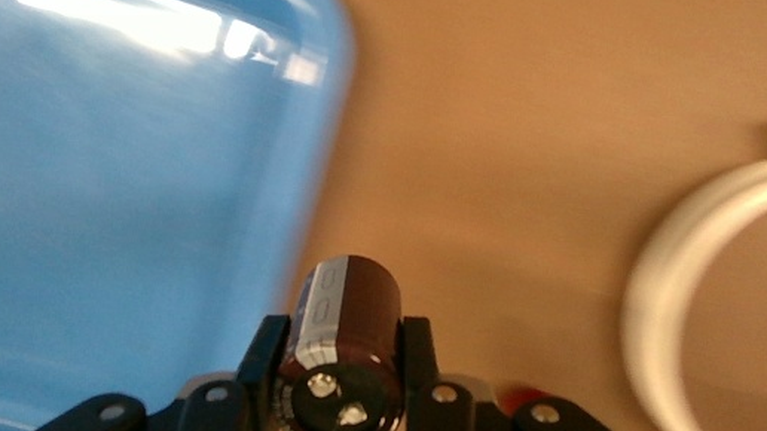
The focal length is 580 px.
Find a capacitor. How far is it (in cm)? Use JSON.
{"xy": [338, 391], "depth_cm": 12.2}
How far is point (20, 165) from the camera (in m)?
0.26
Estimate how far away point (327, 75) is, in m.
0.24
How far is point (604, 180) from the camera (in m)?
0.27
